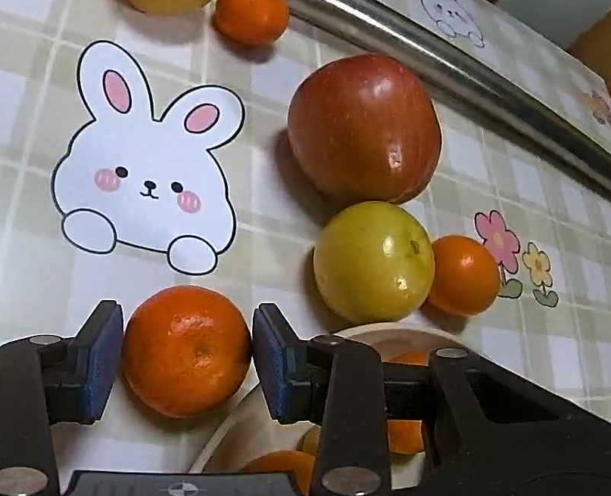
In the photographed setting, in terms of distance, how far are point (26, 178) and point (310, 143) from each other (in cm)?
10.7

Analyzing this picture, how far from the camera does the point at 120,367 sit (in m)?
0.168

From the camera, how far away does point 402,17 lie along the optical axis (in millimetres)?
305

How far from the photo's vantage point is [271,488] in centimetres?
6.6

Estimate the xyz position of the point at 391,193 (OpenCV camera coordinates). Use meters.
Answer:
(0.034, -0.021, 0.224)

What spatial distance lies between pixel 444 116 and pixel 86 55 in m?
0.219

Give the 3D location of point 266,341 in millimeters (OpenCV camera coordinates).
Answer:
(-9, 22, 135)

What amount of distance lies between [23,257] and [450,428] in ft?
0.459

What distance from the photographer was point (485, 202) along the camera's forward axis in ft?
1.075

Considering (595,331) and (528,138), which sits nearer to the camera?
(595,331)

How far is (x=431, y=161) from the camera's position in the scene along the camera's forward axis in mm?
233

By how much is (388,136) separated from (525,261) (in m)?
0.163

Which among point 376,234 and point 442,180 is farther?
point 442,180

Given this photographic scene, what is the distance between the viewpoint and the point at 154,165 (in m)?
0.206

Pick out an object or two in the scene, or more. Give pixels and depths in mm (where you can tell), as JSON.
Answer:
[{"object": "bowl", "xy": [368, 334]}, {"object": "tangerine", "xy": [185, 351], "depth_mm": 152}]

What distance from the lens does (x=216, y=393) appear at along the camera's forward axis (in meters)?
0.157

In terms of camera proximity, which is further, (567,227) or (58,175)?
(567,227)

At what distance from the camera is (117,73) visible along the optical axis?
21.2 cm
